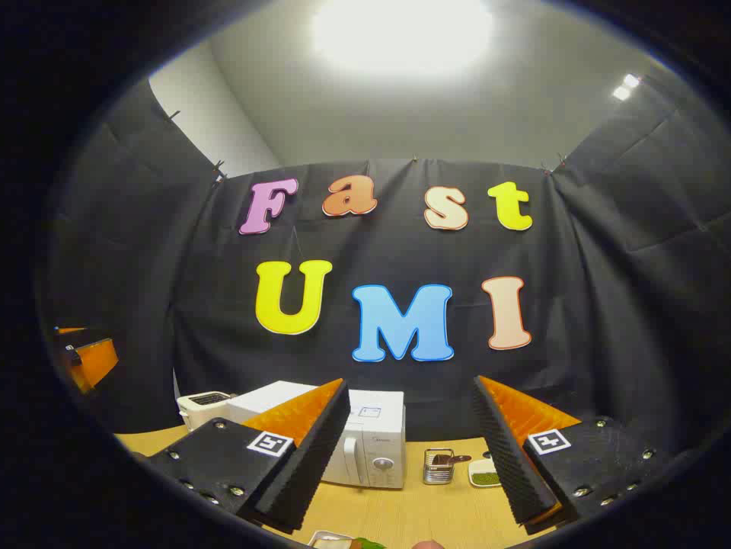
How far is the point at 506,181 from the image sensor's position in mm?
932

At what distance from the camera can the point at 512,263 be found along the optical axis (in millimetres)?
808

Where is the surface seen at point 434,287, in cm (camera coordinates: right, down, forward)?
(24.1, 5.3, 82.7)

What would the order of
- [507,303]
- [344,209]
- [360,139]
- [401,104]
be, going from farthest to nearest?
[360,139], [401,104], [344,209], [507,303]

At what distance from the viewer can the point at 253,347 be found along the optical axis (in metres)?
0.847

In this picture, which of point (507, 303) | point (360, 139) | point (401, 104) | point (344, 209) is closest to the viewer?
point (507, 303)

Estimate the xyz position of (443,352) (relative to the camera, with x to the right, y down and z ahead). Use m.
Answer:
(0.255, 0.299, 0.748)

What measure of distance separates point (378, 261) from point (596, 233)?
88.5 centimetres

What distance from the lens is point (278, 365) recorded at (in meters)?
0.814

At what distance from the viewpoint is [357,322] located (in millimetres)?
827

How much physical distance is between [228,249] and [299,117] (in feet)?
5.942

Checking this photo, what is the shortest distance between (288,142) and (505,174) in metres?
2.228

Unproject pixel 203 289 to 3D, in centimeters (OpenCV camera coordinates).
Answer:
(-76.0, 7.0, 95.2)

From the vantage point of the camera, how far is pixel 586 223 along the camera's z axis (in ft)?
2.191

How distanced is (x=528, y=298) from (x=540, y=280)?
0.101 m

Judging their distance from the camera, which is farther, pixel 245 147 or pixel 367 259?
pixel 245 147

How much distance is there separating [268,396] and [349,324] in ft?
1.280

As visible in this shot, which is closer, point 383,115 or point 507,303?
point 507,303

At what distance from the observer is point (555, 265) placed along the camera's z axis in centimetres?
75.3

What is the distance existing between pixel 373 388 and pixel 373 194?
853 millimetres

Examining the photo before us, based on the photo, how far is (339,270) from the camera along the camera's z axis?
0.894 meters

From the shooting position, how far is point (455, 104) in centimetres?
149.2

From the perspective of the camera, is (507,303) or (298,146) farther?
(298,146)
